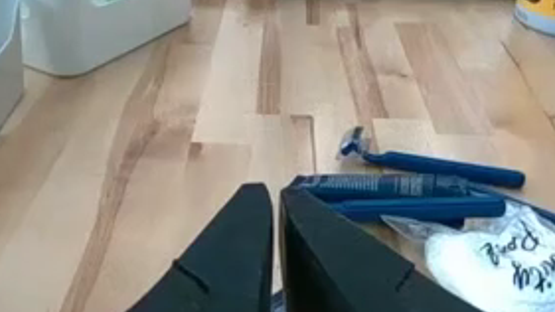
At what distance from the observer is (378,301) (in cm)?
7.0

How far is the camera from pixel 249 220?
0.09 meters

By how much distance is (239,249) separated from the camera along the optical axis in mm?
80

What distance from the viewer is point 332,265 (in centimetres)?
7.9

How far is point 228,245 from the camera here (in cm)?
8.2

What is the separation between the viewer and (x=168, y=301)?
0.222 ft

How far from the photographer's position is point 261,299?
7.3cm
